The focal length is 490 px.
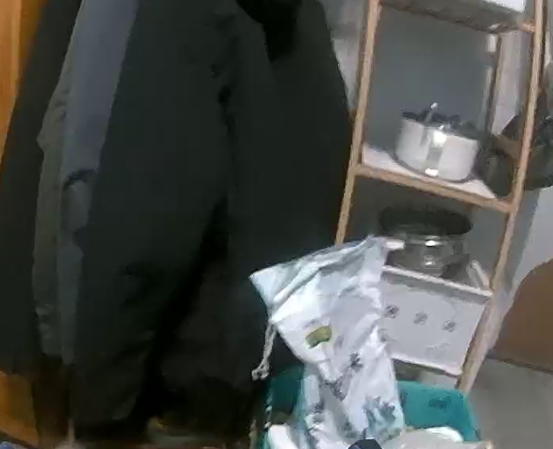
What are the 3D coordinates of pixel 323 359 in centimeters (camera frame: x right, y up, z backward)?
(6.2, -16.7, -60.5)

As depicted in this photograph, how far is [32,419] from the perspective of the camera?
33.60 inches

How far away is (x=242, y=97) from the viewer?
2.115ft

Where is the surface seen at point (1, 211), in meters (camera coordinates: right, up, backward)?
(-0.402, 0.032, -0.653)

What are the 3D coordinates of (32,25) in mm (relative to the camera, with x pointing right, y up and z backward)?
(-349, 323, -646)

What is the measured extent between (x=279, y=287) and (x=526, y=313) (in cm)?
139.1

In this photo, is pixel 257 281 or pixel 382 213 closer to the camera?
pixel 257 281

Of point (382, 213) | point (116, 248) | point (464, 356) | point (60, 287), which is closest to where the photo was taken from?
point (116, 248)

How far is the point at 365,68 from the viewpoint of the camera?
772mm

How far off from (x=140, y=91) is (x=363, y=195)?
572 mm

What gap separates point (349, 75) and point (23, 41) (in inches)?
26.24

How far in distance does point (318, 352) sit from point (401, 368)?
1.029 ft

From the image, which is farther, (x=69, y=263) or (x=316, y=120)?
(x=316, y=120)

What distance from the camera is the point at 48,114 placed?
2.023ft

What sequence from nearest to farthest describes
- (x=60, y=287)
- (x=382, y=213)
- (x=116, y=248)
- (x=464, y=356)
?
(x=116, y=248) → (x=60, y=287) → (x=464, y=356) → (x=382, y=213)

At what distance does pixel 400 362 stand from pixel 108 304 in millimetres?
520

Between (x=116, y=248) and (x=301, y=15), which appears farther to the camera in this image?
(x=301, y=15)

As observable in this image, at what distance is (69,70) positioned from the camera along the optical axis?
24.21 inches

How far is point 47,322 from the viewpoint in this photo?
0.669 metres

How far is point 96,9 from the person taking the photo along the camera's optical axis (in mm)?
606

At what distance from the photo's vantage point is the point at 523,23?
2.348 ft

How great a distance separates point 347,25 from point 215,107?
0.539 metres

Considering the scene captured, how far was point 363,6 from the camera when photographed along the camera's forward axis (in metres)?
1.004
